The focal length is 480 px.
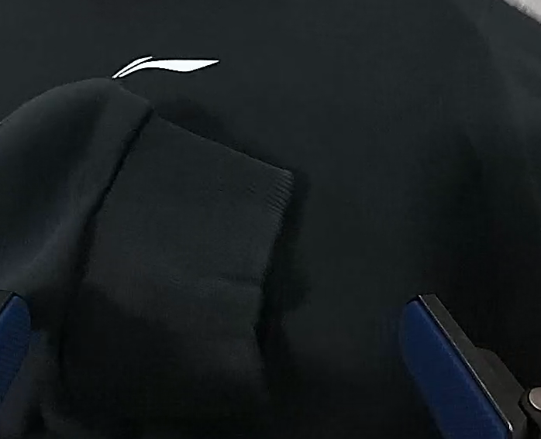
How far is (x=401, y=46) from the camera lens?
0.670ft

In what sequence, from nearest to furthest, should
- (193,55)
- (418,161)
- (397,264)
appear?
(397,264) < (418,161) < (193,55)

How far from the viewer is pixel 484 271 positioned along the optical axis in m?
0.142

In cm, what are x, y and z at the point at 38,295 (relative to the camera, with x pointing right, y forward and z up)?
(-6.0, 11.5, -2.1)

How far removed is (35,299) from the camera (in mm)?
115

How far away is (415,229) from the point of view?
15.4cm

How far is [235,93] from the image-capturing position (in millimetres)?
185

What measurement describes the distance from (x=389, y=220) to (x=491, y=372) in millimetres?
77

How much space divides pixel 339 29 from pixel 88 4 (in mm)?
130

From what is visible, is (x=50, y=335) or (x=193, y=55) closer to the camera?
(x=50, y=335)

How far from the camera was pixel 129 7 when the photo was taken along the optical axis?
21.8 cm

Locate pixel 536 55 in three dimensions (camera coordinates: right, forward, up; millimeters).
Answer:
(132, 199, 75)

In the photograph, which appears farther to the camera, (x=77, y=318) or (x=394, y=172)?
(x=394, y=172)

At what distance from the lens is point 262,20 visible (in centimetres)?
21.4

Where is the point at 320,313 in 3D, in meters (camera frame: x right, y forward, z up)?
(0.015, 0.139, -0.027)

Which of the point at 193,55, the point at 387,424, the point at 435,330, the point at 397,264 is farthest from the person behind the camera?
the point at 193,55

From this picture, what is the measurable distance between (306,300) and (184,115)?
84mm

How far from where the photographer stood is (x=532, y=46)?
20.4 cm

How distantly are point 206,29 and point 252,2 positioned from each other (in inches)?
1.24

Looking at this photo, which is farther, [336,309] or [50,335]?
[336,309]

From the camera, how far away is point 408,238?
0.152 metres

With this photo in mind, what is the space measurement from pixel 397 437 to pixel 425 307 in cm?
4.2

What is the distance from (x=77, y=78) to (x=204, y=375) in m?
0.139
